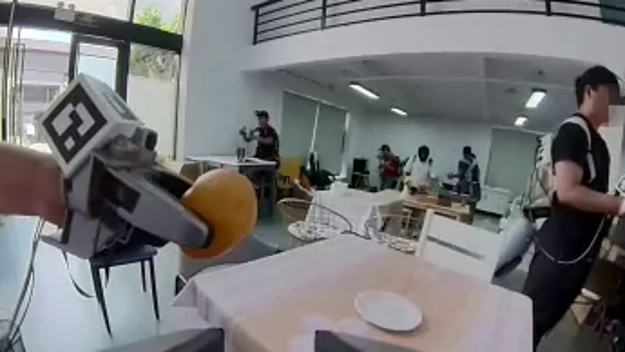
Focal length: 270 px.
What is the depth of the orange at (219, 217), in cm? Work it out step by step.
Physical size ≈ 7.3 cm
Edge pixels: (219, 169), (219, 256)
Size in the image = 256 − 169 = 87 px
Depth = focal length × physical size / size in the image = 270 × 7.3 / 87 = 22.7 cm
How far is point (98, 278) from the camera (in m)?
1.329
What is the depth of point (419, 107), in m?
5.877
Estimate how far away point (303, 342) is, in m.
0.476
